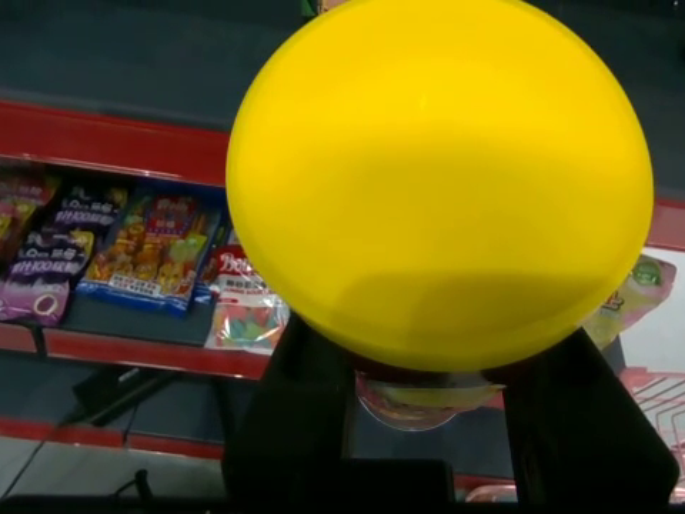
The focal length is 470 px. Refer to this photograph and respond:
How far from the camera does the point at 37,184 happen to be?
833 mm

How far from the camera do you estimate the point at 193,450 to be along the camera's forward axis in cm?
100.1

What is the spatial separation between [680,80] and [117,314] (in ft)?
2.485

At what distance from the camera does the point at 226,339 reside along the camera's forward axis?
27.34 inches

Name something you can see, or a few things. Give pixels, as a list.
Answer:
- yellow-lidded can [437,186]

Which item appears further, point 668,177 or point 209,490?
point 209,490

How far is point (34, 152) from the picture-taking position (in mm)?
372

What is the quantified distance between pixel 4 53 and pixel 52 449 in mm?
956

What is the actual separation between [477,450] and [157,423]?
672 millimetres

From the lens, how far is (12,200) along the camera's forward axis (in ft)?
2.637

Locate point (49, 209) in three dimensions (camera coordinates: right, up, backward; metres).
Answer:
(-0.476, 0.078, -0.816)

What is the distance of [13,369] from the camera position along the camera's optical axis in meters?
1.075

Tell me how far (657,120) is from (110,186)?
798mm

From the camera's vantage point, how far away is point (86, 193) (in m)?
0.830

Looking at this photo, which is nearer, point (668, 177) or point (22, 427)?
point (668, 177)

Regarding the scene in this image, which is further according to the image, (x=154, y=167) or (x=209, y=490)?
(x=209, y=490)

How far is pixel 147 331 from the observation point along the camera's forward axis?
70.1cm

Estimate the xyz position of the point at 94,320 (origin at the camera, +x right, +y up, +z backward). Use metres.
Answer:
(-0.352, -0.092, -0.709)
